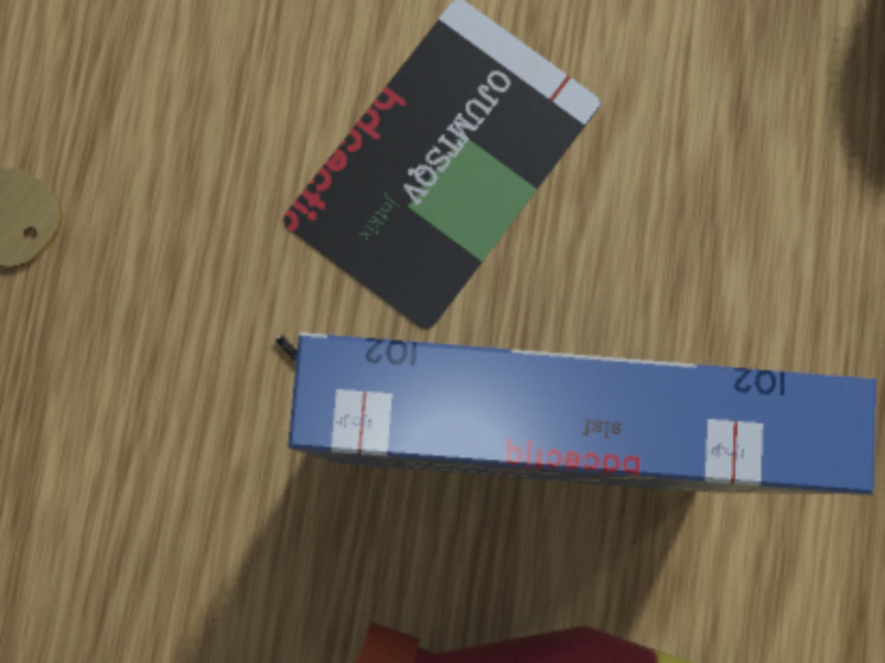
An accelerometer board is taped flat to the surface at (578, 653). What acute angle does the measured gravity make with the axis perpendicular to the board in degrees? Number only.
64
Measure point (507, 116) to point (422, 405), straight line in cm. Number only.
17.2
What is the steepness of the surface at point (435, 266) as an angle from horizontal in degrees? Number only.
0
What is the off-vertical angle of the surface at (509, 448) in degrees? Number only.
90
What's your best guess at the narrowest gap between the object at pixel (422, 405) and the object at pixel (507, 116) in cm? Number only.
2.0
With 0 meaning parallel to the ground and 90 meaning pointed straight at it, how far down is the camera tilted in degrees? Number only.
83
